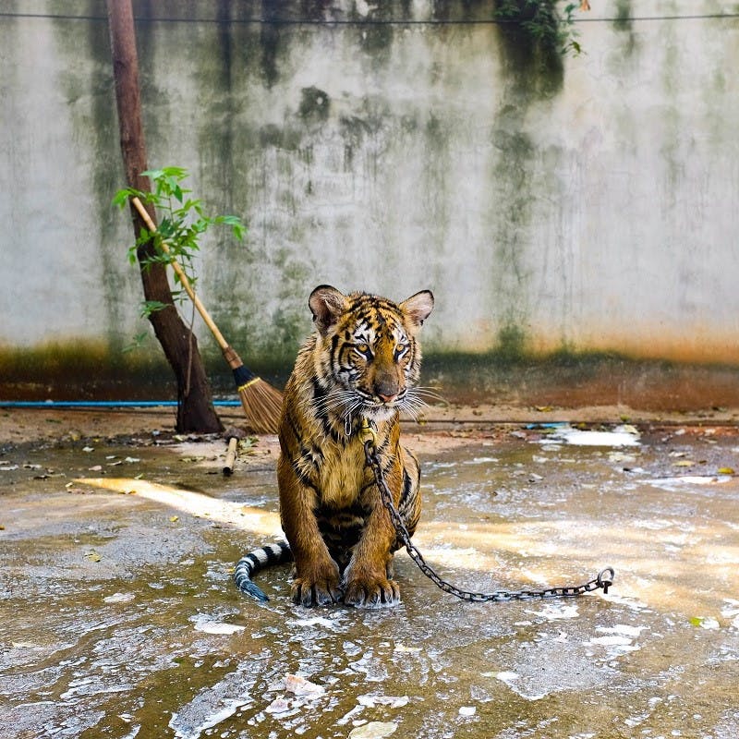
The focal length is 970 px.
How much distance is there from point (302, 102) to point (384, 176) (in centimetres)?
105

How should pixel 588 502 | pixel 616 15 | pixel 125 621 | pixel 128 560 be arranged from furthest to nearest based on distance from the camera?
pixel 616 15, pixel 588 502, pixel 128 560, pixel 125 621

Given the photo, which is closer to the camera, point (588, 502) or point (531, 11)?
point (588, 502)

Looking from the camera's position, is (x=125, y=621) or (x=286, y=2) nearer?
(x=125, y=621)

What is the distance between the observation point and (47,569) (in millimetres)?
4336

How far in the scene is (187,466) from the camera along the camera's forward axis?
22.6ft

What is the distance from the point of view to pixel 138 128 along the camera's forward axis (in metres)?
8.01

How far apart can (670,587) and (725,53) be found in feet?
22.1

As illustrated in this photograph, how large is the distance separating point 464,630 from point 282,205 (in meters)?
6.34

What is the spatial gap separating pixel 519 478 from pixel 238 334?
3.81 meters

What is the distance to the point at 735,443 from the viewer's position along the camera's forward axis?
7.75m

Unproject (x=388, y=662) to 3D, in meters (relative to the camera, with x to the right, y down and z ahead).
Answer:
(0.06, 0.99, 3.27)

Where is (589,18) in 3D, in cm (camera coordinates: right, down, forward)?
(209, -333, 920)

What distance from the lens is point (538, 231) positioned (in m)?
9.34

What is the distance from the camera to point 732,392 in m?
9.27

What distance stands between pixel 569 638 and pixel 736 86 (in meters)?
7.30

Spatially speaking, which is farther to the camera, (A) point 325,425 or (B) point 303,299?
(B) point 303,299

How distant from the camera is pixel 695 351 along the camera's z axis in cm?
930

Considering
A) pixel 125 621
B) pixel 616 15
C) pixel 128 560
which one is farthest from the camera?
pixel 616 15

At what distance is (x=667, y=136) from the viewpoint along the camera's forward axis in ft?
30.3

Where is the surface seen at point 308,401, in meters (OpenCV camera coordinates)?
(-0.26, 0.14, 4.16)

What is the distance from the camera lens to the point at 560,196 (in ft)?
30.5

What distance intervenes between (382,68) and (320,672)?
716 cm
